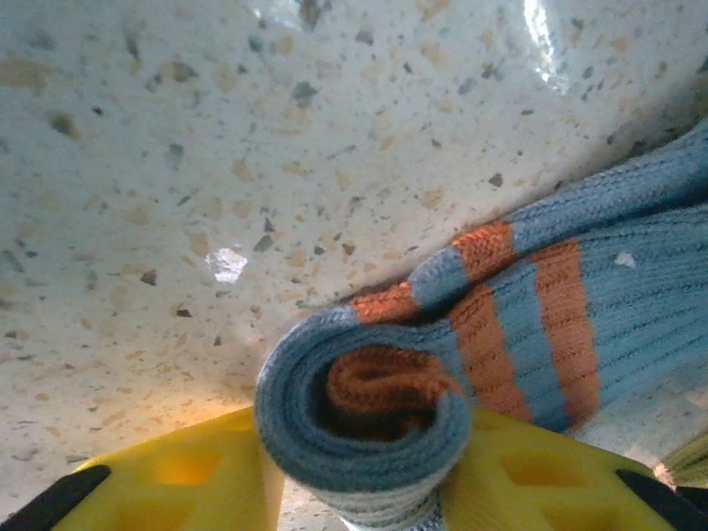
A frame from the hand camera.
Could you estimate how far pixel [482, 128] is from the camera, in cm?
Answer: 6.4
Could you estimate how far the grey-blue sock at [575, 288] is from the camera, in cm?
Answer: 8.4
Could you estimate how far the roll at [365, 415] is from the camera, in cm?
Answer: 7.2
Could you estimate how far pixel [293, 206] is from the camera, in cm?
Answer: 6.2
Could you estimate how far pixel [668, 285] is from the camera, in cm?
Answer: 9.1
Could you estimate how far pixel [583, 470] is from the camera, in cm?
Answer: 6.2
